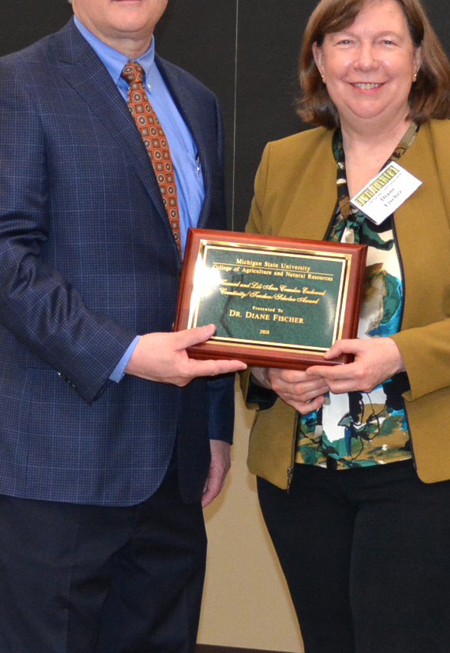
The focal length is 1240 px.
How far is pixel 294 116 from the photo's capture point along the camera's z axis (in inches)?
161

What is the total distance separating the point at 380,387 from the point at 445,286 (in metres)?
0.22

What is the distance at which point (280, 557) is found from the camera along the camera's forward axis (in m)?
2.46

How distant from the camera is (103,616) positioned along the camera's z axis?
8.25 ft

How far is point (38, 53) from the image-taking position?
7.92ft

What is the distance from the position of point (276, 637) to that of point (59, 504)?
2101 mm

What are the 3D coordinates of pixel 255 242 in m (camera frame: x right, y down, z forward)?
(0.05, -0.15, 2.25)

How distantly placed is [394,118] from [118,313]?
25.1 inches

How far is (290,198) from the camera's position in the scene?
8.13ft

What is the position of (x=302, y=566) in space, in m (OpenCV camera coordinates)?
(0.15, 0.47, 2.40)

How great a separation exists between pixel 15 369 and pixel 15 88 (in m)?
0.52

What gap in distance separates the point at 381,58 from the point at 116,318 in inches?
26.7

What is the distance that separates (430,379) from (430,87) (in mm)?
581

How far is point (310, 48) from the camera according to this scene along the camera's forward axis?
7.97 ft

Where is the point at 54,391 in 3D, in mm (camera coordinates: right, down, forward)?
(-318, 122, 2332)

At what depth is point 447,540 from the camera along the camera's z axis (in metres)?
2.26

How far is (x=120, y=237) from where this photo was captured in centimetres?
234

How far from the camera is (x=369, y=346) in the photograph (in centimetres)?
219
